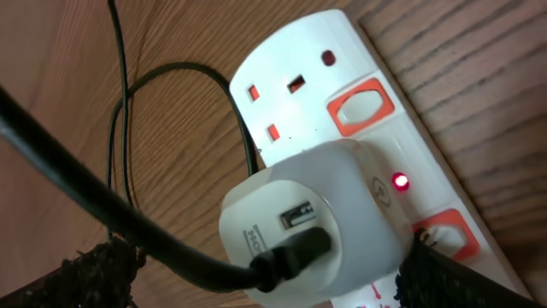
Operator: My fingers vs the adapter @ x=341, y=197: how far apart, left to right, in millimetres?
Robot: 20 millimetres to the right
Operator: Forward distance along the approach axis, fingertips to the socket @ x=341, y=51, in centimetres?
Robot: roughly 4.4 centimetres
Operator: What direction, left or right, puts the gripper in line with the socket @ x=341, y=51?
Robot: right
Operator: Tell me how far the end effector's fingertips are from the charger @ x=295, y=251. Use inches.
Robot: roughly 1.2 inches
